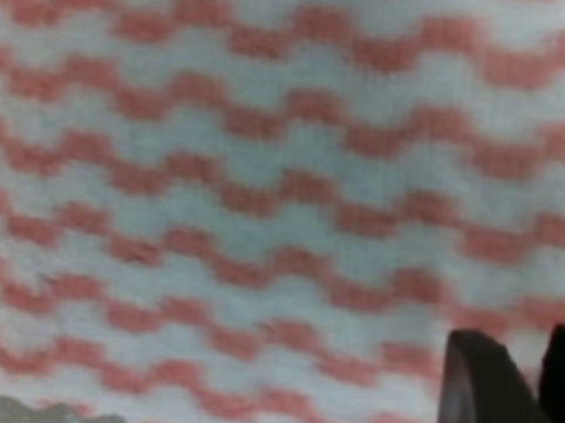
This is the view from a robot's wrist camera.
What is the direct line distance between the point at (517, 328) and the point at (444, 307)?
A: 1.3 cm
B: 4.4 cm
C: 2.4 cm
Answer: A
Is the point at (231, 54) less than 20 cm out from the lens?
A: No
B: Yes
Answer: B
Where along the depth axis is the point at (381, 62), counting from the camera?
A: 12.8 cm
B: 8.6 cm
C: 5.7 cm
Answer: A
what is distance of the point at (517, 328) to the camera
A: 13.1 cm
B: 8.9 cm
C: 19.2 cm
D: 6.1 cm
Answer: A
is the point at (533, 205) further away than 5.9 cm from cam
A: No
B: Yes
Answer: B
Tell me how far into the scene the point at (334, 19) sits, measured from the camera.
A: 26.9 cm
B: 12.8 cm
Answer: B
How far apart are the point at (533, 205) and the point at (334, 19) in real space, point to point?
A: 8.7 cm
B: 4.8 cm
Answer: B
Quick one: depth of the point at (518, 16)?
A: 2.6 cm
B: 12.3 cm
C: 5.7 cm
Answer: B
